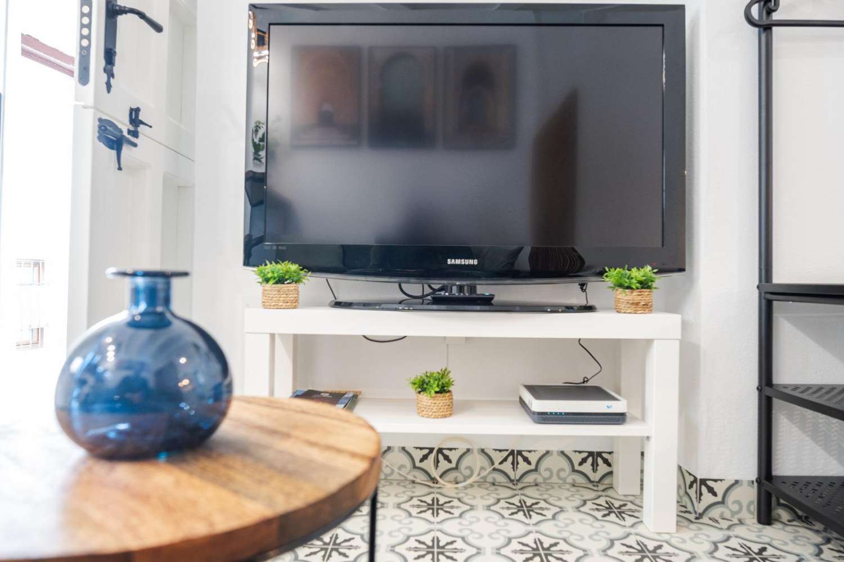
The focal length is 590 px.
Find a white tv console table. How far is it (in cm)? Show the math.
Location: (490, 414)
Edges: (247, 337), (676, 418)
Span in pixels = √((676 - 247)² + (418 - 337)²) = 437 px
Physical span ≈ 90.7 cm
Depth = focal length · physical span / span in pixels = 590 · 90.7 / 437 = 122.5 cm
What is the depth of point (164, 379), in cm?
56.6
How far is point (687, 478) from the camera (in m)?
1.325
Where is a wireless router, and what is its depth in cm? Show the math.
Location: (572, 404)
Edges: (519, 399), (626, 409)
Span in pixels = √((626 - 519)² + (409 - 399)²) = 107 px
Physical span ≈ 22.2 cm
Depth = focal length · physical span / span in pixels = 590 · 22.2 / 107 = 122.4 cm
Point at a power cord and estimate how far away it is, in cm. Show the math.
Location: (599, 367)
Edges: (585, 283), (587, 383)
Span in pixels = √((587 - 585)² + (383 - 283)²) = 100 px
Physical span ≈ 25.0 cm
Depth = focal length · physical span / span in pixels = 590 · 25.0 / 100 = 147.5 cm
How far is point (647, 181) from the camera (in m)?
1.304
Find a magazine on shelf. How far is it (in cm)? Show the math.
Location: (330, 398)
Edges: (293, 393), (357, 400)
Span in pixels = √((357 - 293)² + (400 - 393)²) = 64 px
Physical span ≈ 14.4 cm
Depth = focal length · physical span / span in pixels = 590 · 14.4 / 64 = 132.8 cm
